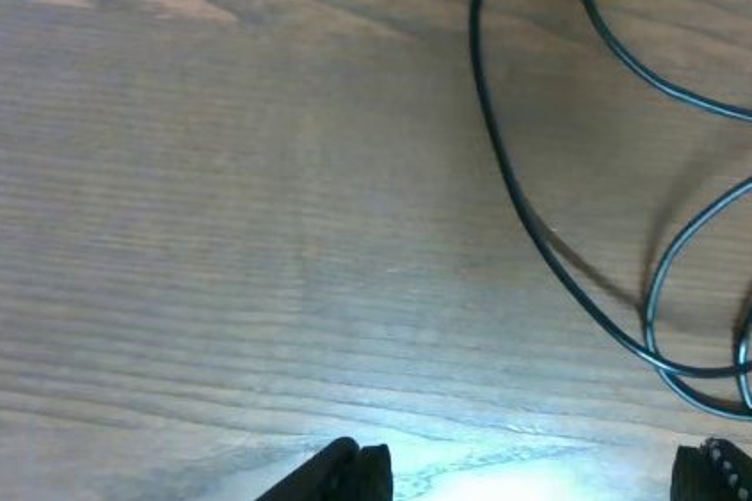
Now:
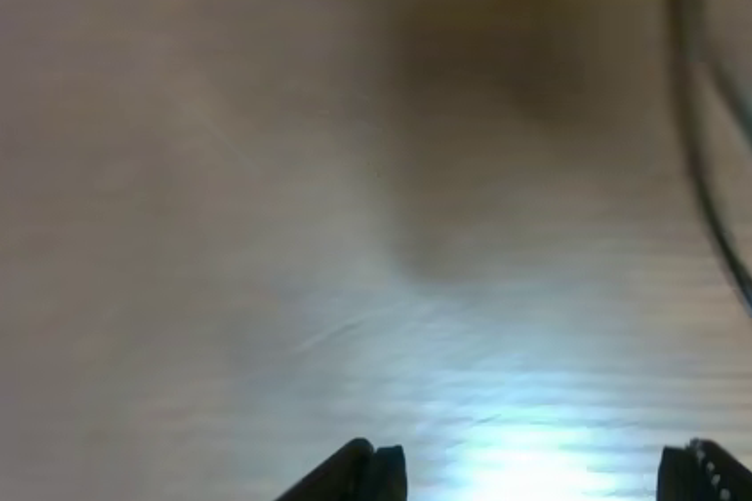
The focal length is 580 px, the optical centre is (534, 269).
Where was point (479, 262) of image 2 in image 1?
[487, 235]
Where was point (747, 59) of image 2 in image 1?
[665, 119]
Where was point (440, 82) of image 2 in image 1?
[471, 120]
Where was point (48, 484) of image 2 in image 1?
[173, 370]
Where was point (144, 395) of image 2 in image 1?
[251, 310]
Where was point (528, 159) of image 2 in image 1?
[524, 171]
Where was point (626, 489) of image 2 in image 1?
[582, 410]
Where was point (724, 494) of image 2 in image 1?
on the gripper
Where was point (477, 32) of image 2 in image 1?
[496, 93]
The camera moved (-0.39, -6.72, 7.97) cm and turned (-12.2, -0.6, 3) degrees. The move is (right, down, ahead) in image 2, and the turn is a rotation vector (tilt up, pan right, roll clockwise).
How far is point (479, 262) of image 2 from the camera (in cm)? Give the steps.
In image 1: (487, 235)
Lens distortion: small
Corrected for the turn = (487, 235) rotated by (12.2, 0.6, -3) degrees = (486, 110)
Parallax in y = 110 − 262 = -152 px
Pixels from centre = 110 − 269 = -159 px
Depth = (focal length × move down − pixels from centre × move ahead) ÷ parallax = (580 × (-6.72) − (-159) × 7.97) ÷ (-152) = (-3897.6 − (-1267.23)) ÷ (-152) = -2630.37 ÷ (-152) = 17.3 cm
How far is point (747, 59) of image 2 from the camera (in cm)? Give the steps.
In image 1: (665, 119)
Lens distortion: small
Corrected for the turn = (665, 119) rotated by (12.2, 0.6, -3) degrees = (671, -31)
Parallax in y = -31 − 59 = -90 px
Pixels from centre = -31 − 269 = -300 px
Depth = (focal length × move down − pixels from centre × move ahead) ÷ parallax = (580 × (-6.72) − (-300) × 7.97) ÷ (-90) = (-3897.6 − (-2391)) ÷ (-90) = -1506.6 ÷ (-90) = 16.7 cm
